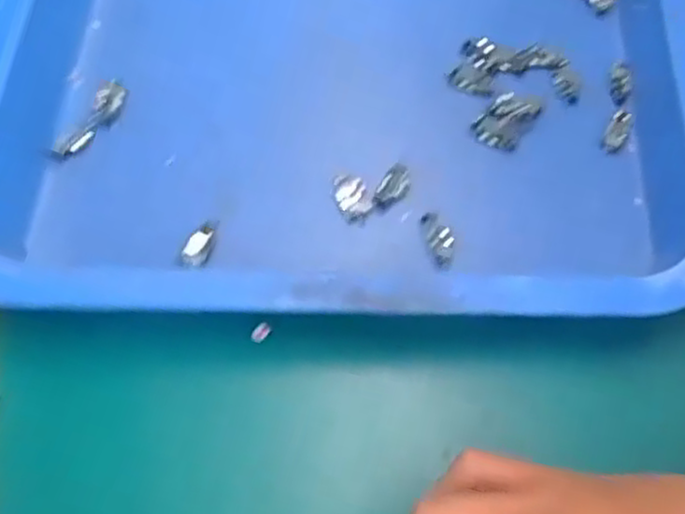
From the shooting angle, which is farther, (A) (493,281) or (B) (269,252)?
(B) (269,252)

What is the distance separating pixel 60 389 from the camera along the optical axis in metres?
0.339

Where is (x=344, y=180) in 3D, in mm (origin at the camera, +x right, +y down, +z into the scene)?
(2, -36, 350)

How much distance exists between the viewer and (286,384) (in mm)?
363

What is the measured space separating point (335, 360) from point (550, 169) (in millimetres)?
142

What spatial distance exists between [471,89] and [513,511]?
213 millimetres

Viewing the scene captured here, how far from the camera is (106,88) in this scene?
0.391 meters

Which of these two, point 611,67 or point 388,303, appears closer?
point 388,303

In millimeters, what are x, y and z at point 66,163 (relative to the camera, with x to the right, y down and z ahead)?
(-132, -46, 379)

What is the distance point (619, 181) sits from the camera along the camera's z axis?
1.166 feet

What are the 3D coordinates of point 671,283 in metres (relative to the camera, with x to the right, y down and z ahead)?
(0.135, 0.011, 0.290)

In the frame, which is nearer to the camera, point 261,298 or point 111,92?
point 261,298

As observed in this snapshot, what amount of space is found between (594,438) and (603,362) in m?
0.039

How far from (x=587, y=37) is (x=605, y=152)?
7.7cm

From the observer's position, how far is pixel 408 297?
29.6 centimetres

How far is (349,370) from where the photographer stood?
1.198 ft

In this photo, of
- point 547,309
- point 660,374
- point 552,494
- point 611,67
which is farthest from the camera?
point 611,67

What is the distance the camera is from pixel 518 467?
0.910 feet

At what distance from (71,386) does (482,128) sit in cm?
22.2

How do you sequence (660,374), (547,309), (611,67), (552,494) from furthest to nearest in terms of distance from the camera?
1. (611,67)
2. (660,374)
3. (547,309)
4. (552,494)

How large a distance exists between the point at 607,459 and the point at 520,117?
0.174 meters

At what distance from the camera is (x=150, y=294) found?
30.6 centimetres

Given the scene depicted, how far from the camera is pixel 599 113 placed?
36.7cm
